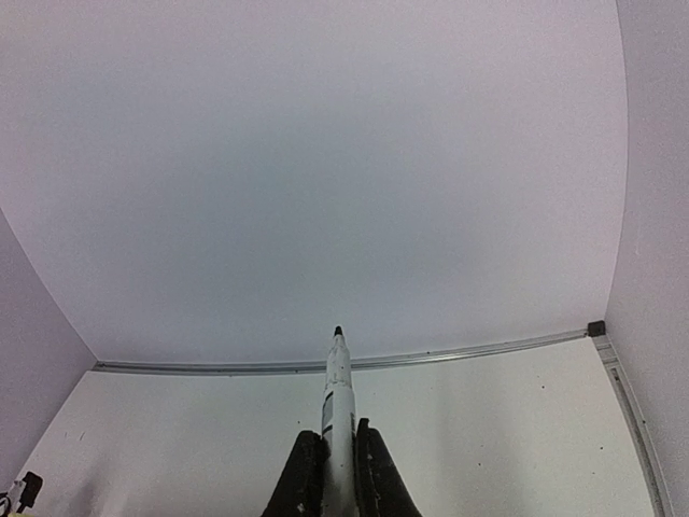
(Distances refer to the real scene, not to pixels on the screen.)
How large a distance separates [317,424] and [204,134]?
443mm

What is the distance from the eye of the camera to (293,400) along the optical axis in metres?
0.57

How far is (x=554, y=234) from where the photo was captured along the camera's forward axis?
0.45m

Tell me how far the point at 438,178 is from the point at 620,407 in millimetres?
398

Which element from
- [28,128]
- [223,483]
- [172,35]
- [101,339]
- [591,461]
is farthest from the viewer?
[101,339]

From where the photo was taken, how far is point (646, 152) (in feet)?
1.06

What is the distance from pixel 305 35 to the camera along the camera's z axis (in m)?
0.37

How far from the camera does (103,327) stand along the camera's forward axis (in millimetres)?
744

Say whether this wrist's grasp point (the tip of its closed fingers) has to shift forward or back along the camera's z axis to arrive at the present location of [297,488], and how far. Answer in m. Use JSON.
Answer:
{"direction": "back", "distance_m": 0.030}

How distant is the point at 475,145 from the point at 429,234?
133 mm

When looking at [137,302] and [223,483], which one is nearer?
[223,483]

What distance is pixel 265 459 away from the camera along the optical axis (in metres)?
0.48

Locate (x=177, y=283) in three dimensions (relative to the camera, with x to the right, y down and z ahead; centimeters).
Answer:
(-28.2, 4.2, 61.4)

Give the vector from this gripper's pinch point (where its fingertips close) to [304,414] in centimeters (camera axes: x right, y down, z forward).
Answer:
(-5.3, 18.7, 44.5)

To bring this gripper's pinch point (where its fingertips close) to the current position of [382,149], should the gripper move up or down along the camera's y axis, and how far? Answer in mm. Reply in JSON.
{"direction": "up", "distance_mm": 184}

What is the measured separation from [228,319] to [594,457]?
1.983 feet

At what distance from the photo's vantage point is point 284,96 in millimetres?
413

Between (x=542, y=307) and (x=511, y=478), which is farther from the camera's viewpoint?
(x=542, y=307)

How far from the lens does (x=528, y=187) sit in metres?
0.42

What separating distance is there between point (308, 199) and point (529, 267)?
0.32 m

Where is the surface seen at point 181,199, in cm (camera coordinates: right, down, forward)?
(-23.2, -9.0, 51.7)

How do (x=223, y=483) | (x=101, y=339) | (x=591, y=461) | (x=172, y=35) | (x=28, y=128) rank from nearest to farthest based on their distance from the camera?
(x=591, y=461) < (x=172, y=35) < (x=223, y=483) < (x=28, y=128) < (x=101, y=339)

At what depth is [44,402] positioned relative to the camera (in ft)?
2.14

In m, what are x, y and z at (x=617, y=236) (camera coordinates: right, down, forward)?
(0.402, -0.034, 0.426)

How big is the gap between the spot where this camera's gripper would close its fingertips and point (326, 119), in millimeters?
394

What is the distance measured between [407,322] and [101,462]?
2.012ft
